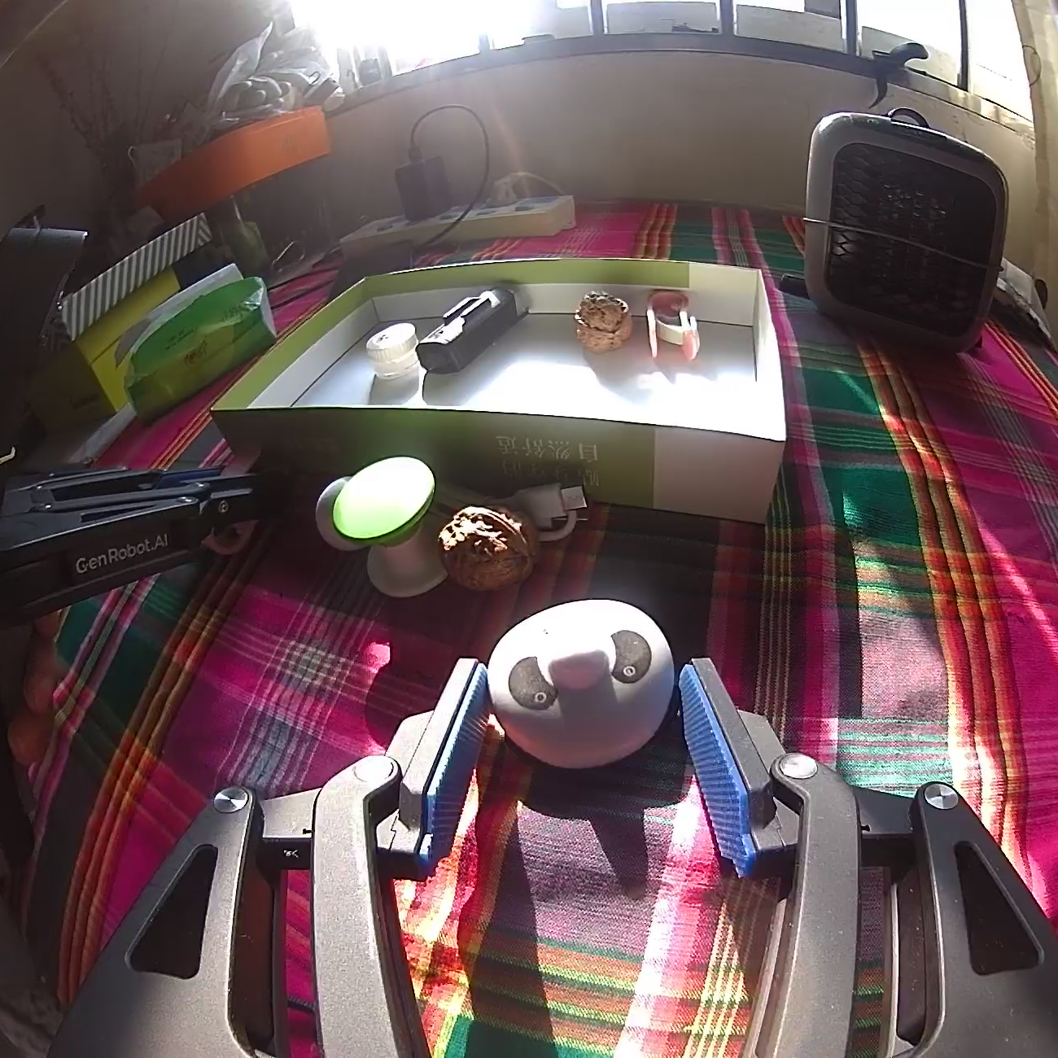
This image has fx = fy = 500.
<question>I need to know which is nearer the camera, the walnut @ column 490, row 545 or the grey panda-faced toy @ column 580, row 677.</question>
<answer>Between the walnut @ column 490, row 545 and the grey panda-faced toy @ column 580, row 677, the one that comes first in depth is the grey panda-faced toy.</answer>
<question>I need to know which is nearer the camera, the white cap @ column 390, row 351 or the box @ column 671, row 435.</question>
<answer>Between the white cap @ column 390, row 351 and the box @ column 671, row 435, the one that comes first in depth is the box.</answer>
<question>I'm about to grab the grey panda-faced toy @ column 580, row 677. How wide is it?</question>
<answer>Edge to edge, the grey panda-faced toy @ column 580, row 677 spans 43 mm.</answer>
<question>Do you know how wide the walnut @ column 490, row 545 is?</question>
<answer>The real width of the walnut @ column 490, row 545 is roughly 27 mm.</answer>
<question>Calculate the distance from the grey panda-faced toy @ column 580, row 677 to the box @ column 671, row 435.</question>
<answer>The real-world distance between the grey panda-faced toy @ column 580, row 677 and the box @ column 671, row 435 is approximately 72 mm.</answer>
